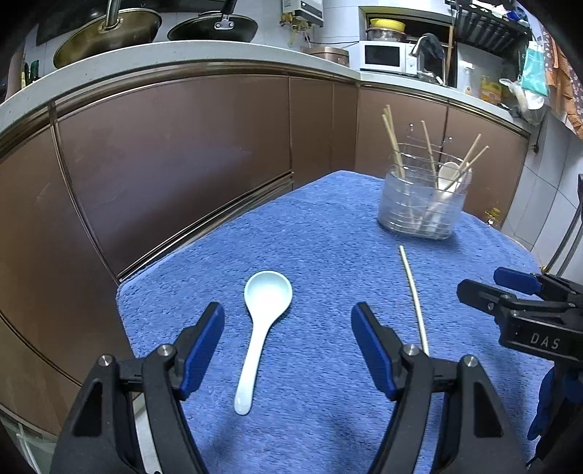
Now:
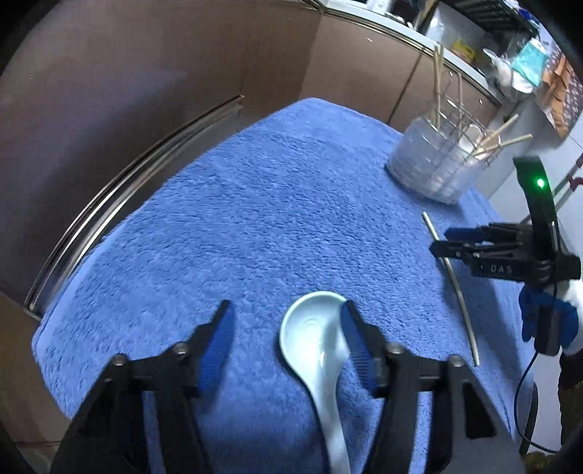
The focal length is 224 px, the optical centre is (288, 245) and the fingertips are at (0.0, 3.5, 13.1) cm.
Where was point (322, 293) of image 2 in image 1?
[283, 282]
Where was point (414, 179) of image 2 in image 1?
[395, 222]
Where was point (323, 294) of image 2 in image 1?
[283, 282]
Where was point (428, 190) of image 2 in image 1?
[411, 229]
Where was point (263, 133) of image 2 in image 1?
[288, 200]
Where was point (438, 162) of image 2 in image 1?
[413, 205]
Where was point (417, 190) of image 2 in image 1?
[401, 231]
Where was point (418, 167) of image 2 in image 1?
[396, 212]
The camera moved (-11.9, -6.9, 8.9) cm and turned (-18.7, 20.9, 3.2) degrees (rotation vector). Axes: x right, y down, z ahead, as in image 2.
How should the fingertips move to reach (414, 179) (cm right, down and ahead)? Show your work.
Match in image 1: (395, 222)
Lens distortion: too large to triangulate
Depth by eye ≈ 24.2 cm
Right of the camera ≈ 15.8 cm
Down from the camera ≈ -8.4 cm
From the fingertips = (right, down, depth) - fingertips = (15.8, -8.4, 24.2) - (0.0, 3.5, 13.1) = (15.8, -11.9, 11.1) cm
Would closing now pinch that exact spot? no
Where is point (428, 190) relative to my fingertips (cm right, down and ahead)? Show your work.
Match in image 1: (411, 229)
Lens distortion: too large to triangulate
Depth by eye ≈ 24.5 cm
Right of the camera ≈ 18.2 cm
Down from the camera ≈ -7.2 cm
From the fingertips = (right, down, depth) - fingertips = (18.2, -7.2, 24.5) - (0.0, 3.5, 13.1) = (18.2, -10.7, 11.4) cm
Would closing now pinch that exact spot? no
